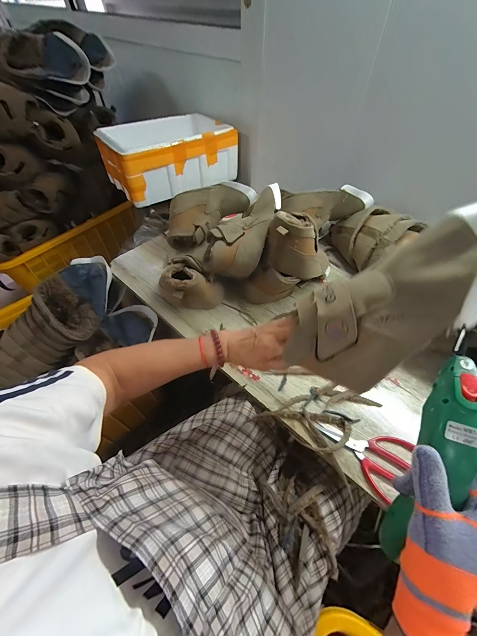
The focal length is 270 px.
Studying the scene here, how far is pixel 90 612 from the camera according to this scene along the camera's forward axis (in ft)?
0.50

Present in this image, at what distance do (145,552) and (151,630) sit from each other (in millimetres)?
39

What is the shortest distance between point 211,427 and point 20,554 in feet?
1.13

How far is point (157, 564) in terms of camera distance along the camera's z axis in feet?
0.60

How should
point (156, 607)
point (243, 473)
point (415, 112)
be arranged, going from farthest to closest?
point (415, 112)
point (243, 473)
point (156, 607)

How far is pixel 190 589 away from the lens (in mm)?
190

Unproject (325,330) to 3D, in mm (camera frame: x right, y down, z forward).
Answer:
(105, 15, 321)

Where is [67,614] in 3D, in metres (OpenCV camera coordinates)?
(-0.092, 0.159, 0.143)

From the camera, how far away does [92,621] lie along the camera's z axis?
15.0cm

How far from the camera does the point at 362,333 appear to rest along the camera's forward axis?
30.8cm

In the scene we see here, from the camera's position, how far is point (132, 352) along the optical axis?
393 millimetres

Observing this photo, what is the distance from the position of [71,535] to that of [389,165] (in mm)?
1106

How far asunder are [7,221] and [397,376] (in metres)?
1.39

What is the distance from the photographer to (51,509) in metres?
0.18

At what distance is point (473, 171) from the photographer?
2.588 ft

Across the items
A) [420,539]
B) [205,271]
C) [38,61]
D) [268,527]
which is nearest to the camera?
[420,539]

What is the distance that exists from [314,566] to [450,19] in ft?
3.67

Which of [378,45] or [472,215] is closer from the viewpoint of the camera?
[472,215]

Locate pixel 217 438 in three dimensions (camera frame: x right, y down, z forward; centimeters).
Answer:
(-3.9, 22.3, 49.3)

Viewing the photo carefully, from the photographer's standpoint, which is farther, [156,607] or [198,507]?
[198,507]

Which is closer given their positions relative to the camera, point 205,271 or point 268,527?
point 268,527

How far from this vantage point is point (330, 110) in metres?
0.85

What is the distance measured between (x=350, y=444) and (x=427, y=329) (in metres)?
0.29
